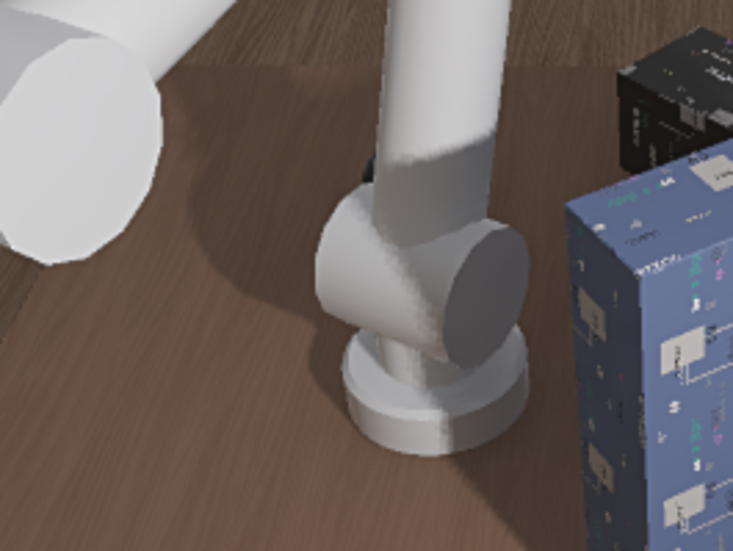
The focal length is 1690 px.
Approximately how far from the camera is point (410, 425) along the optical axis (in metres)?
0.942

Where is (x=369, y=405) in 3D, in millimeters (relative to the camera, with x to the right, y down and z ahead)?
(2, 73, 952)

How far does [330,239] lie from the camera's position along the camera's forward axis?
929mm

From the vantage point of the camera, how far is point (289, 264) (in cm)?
111.9

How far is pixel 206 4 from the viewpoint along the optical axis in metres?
0.660

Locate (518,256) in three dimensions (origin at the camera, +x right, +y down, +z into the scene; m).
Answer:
(0.084, -0.011, 0.930)

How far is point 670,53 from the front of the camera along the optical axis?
3.667ft

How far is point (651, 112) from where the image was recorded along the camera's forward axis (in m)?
1.098

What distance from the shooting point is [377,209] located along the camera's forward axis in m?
0.913

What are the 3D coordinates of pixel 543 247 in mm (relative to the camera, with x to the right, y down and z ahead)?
(115, -18, 1098)

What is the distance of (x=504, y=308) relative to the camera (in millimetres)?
936

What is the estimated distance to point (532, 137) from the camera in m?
1.200
